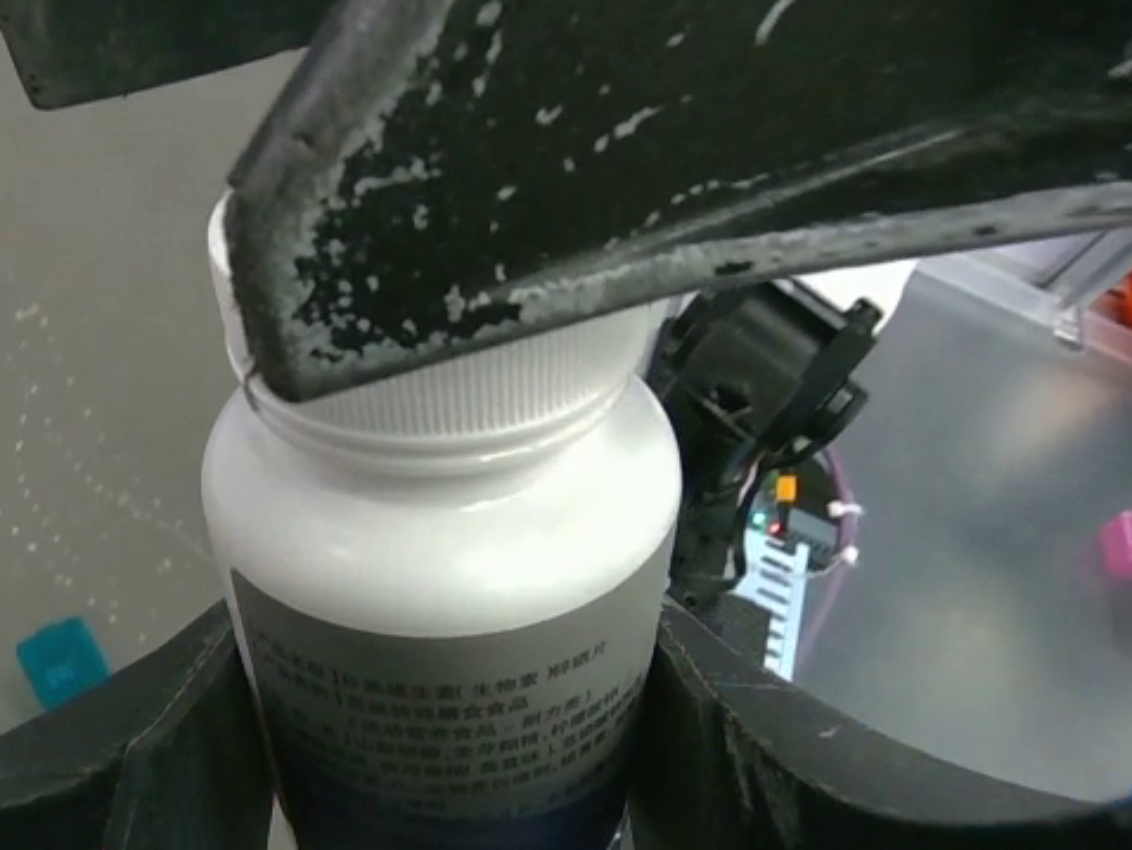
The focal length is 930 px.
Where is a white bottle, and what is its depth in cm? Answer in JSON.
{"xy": [441, 538], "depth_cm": 8.0}
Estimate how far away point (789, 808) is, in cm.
7.2
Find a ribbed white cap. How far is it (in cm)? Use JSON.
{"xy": [493, 396], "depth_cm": 7.2}
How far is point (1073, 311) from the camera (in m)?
0.681
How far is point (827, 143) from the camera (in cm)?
6.1
